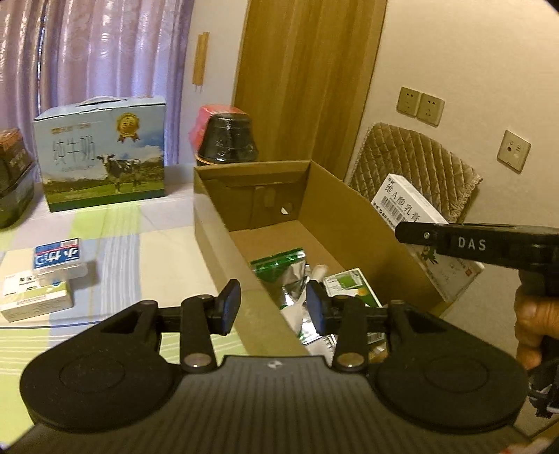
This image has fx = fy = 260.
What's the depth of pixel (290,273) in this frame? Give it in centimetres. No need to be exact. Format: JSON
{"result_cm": 33}
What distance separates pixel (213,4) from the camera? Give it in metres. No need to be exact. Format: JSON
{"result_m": 0.70}
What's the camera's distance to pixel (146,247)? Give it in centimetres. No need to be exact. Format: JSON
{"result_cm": 39}
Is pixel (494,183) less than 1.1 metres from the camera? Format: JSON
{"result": true}
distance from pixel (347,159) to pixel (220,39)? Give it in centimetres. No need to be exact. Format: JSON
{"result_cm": 64}
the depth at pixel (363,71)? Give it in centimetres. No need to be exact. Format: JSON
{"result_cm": 77}
